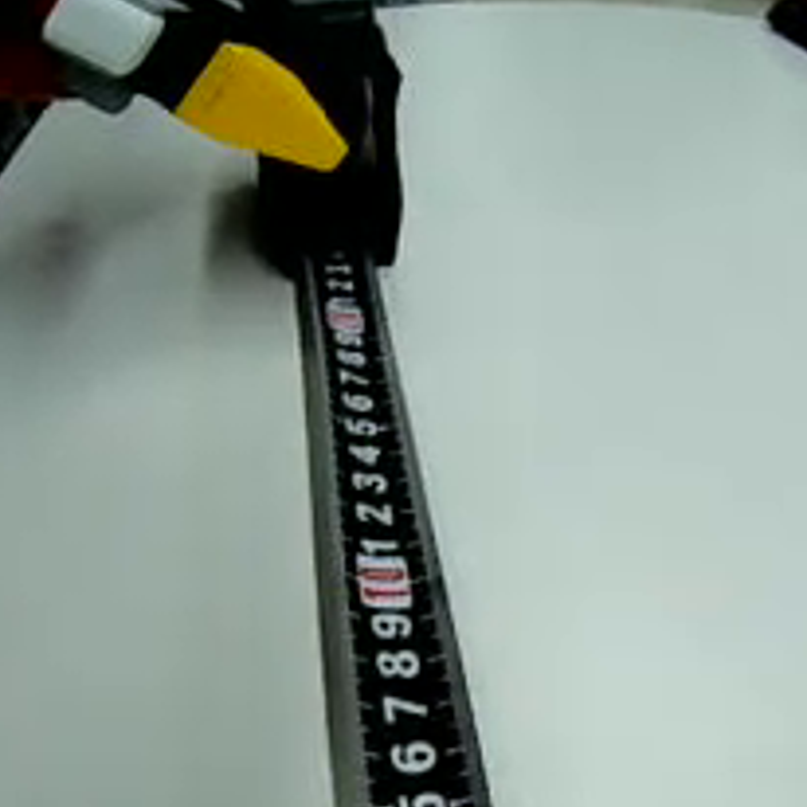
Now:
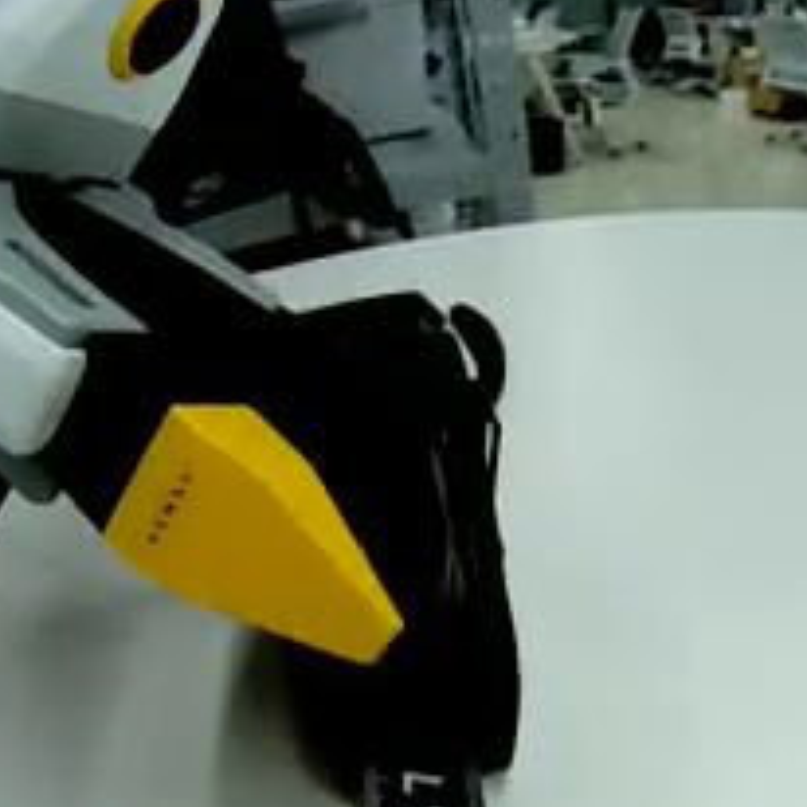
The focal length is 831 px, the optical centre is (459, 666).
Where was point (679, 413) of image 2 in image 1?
[531, 110]
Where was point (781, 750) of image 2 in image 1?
[587, 262]
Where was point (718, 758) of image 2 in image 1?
[545, 263]
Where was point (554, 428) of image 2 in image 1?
[439, 116]
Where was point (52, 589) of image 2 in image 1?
[63, 218]
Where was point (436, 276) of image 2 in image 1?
hidden
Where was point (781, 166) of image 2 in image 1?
out of view
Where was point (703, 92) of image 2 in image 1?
out of view
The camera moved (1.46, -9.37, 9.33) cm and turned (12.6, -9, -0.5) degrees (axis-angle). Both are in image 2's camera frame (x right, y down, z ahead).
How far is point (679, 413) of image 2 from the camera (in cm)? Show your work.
Match in image 1: (531, 110)
Lens distortion: too large to triangulate
Depth ≈ 25.7 cm
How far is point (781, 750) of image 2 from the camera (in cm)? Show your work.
Match in image 1: (587, 262)
Lens distortion: too large to triangulate
Depth ≈ 16.7 cm
